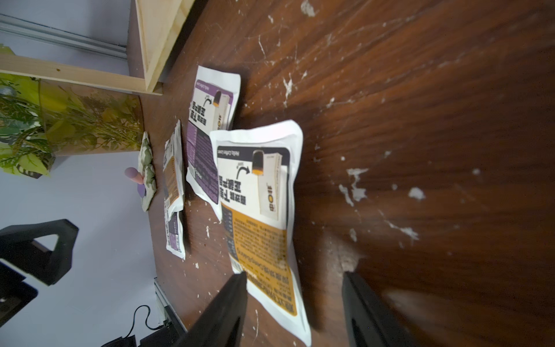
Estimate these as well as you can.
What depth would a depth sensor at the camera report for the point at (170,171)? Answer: Roughly 281 mm.
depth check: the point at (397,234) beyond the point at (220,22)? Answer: No.
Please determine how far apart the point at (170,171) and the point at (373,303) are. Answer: Roughly 292 mm.
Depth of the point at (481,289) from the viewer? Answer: Roughly 64 mm.
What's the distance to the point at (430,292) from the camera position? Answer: Roughly 74 mm.
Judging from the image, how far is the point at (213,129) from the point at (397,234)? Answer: Roughly 156 mm.
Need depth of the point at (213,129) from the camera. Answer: Roughly 173 mm.
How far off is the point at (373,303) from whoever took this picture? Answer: Roughly 72 mm.
